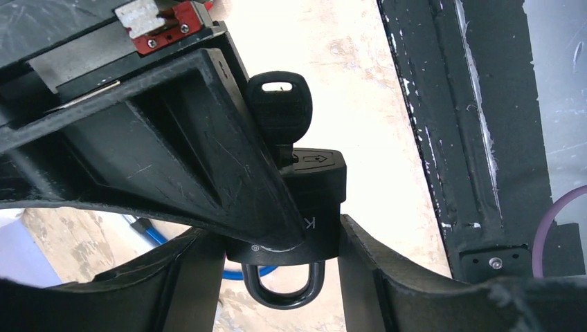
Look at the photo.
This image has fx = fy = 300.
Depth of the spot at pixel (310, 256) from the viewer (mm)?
From where the picture was taken, the spot at pixel (310, 256) is about 127 mm away.
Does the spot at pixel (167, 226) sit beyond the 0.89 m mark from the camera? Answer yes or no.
no
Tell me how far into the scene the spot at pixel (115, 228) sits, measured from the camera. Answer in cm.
The distance between the lens and the spot at pixel (115, 228) is 49.5 cm.
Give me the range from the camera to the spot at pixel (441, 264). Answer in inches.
From where the picture was taken, the spot at pixel (441, 264) is about 14.5 in away.
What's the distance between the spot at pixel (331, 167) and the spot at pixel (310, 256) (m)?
The spot at pixel (331, 167) and the spot at pixel (310, 256) are 0.039 m apart.
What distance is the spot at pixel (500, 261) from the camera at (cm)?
The camera sees the spot at pixel (500, 261) at a depth of 34.0 cm.
